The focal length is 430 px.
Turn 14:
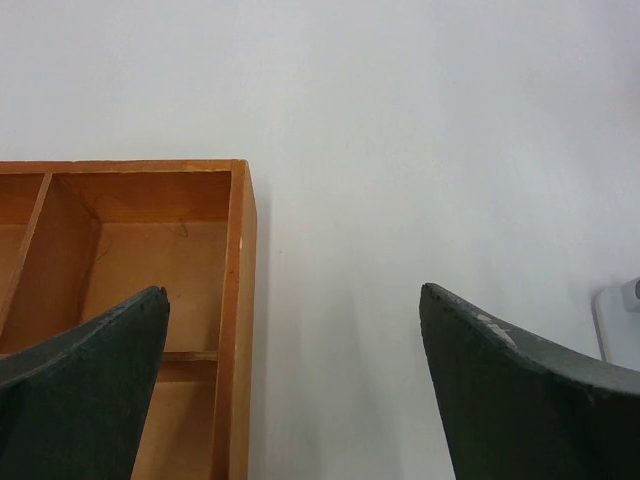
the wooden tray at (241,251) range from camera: 173 millimeters
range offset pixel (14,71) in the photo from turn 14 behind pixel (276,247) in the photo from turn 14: 61 millimeters
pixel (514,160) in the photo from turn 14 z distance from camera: 259 millimeters
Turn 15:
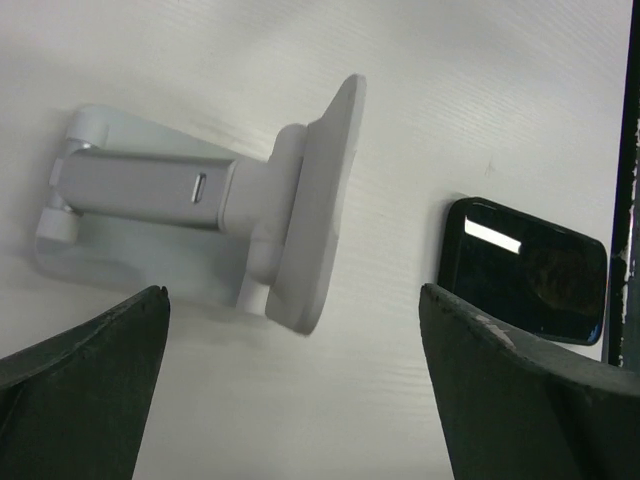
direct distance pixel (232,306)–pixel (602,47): 352 millimeters
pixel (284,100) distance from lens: 206 millimeters
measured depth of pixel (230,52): 194 millimeters
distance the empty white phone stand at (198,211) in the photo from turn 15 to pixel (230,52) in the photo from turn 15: 108 millimeters
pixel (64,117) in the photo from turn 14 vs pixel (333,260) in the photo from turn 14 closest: Pixel (333,260) in the photo from turn 14
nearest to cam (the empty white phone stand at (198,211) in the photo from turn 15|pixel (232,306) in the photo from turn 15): The empty white phone stand at (198,211) in the photo from turn 15
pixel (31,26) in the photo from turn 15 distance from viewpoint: 156 millimeters
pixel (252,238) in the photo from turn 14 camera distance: 214 millimeters
